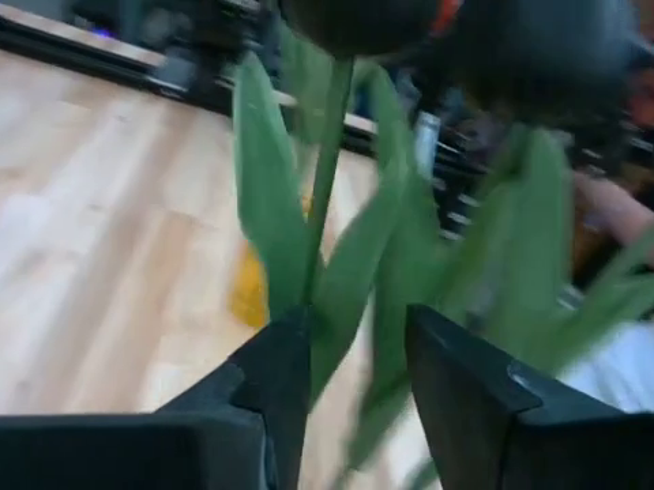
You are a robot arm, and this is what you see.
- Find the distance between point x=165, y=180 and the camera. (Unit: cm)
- 53.4 centimetres.
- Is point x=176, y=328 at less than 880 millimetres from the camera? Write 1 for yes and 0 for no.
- 1
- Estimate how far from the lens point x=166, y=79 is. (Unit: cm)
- 70.9 centimetres.
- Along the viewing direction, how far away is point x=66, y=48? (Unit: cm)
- 68.5 centimetres.
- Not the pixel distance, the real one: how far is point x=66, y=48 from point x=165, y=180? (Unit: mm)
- 352 millimetres.
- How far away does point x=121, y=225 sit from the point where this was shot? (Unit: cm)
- 44.9 centimetres.
